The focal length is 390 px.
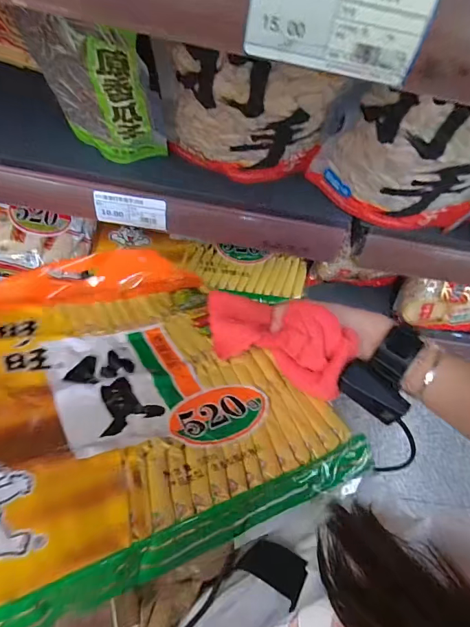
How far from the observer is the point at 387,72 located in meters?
0.19

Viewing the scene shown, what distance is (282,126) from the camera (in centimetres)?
33.7

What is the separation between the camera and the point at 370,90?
1.022ft

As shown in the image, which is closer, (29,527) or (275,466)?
(29,527)

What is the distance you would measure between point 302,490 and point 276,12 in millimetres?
342

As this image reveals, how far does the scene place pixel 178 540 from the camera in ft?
0.90

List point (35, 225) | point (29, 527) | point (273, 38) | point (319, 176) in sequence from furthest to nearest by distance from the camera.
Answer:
point (35, 225) > point (319, 176) > point (29, 527) > point (273, 38)

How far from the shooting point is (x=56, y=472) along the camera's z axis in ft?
0.93

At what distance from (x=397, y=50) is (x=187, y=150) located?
0.863ft

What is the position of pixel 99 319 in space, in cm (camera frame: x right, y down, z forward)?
(-16.3, 0.7, 46.6)

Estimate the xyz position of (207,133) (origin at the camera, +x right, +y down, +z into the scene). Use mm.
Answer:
(-25, -168, 360)

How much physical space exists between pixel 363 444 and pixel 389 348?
100 mm

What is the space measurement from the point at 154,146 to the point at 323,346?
266mm

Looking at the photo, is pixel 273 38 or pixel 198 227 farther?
pixel 198 227

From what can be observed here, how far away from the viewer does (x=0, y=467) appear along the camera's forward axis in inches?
10.54

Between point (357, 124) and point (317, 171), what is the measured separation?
3.05 inches

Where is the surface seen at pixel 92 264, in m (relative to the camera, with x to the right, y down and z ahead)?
(-0.188, -0.065, 0.511)

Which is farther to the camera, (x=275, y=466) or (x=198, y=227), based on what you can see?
(x=198, y=227)

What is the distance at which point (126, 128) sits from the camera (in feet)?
1.19

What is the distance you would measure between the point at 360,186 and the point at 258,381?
22.7 centimetres

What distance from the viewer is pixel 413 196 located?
1.225ft

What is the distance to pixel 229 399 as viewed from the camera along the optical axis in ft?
1.28

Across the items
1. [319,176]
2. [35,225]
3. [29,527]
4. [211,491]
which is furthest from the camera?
[35,225]
